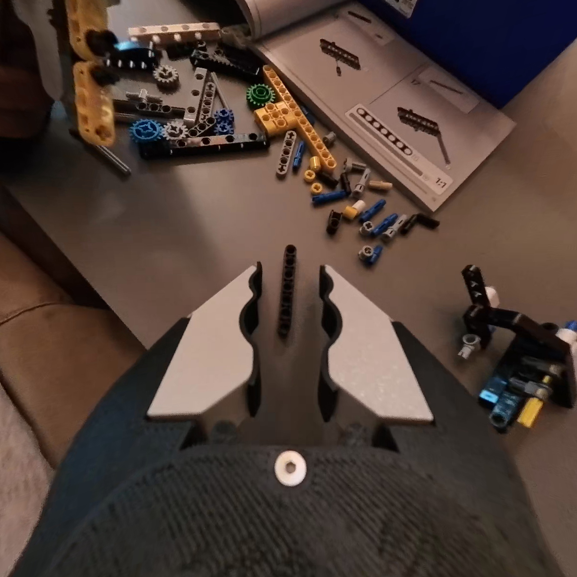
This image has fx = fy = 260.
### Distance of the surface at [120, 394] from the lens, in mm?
68 mm.

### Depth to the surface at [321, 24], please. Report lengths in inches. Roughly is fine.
9 in.

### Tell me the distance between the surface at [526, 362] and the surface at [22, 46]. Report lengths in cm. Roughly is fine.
31 cm.

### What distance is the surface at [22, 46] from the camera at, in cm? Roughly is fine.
13 cm.

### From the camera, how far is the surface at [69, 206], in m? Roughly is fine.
0.16 m.

